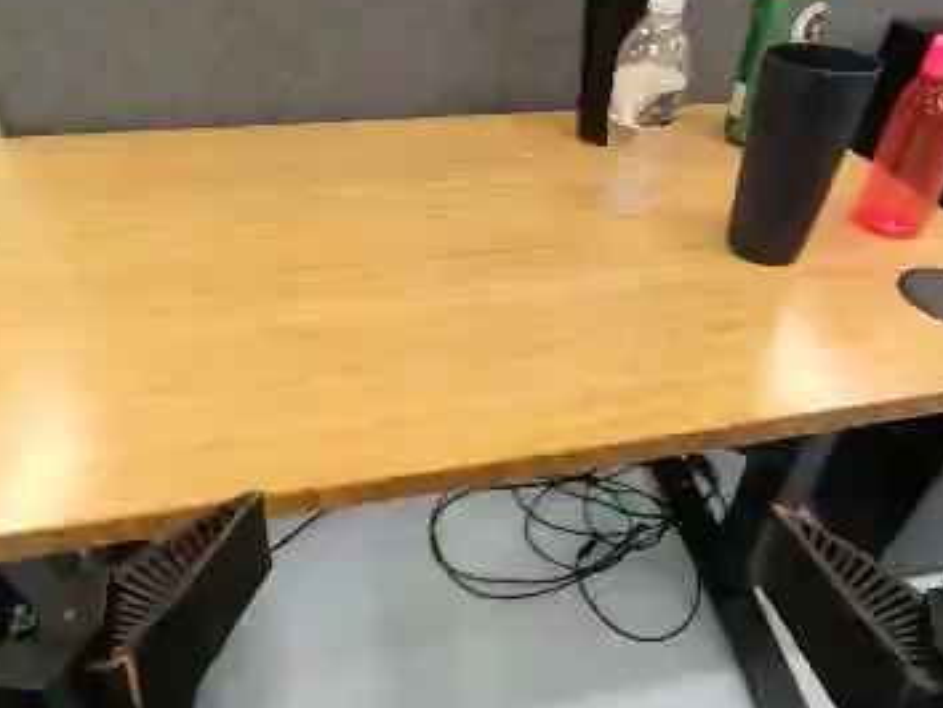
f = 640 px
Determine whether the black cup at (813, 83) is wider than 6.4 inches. no
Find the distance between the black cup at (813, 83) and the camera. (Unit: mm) It's roughly 457 millimeters from the lens.
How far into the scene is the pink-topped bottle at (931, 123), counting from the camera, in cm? 53.9 centimeters or so.
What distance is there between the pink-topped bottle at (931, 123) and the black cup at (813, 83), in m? Roughly 0.163 meters.
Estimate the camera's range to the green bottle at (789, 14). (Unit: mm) Looks like 668 millimeters.
